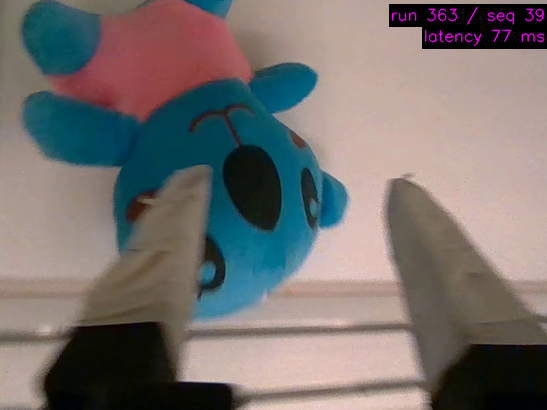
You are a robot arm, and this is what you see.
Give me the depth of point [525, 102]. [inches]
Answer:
14.8 inches from the camera.
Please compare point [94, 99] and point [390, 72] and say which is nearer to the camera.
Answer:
Point [94, 99].
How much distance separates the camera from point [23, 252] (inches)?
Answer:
I'd say 9.3 inches.
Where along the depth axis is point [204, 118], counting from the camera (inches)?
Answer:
It's 7.1 inches away.
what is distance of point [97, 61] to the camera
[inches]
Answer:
About 7.4 inches.
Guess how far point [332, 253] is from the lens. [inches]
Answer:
Roughly 11.7 inches.
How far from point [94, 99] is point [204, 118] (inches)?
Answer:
About 2.1 inches apart.
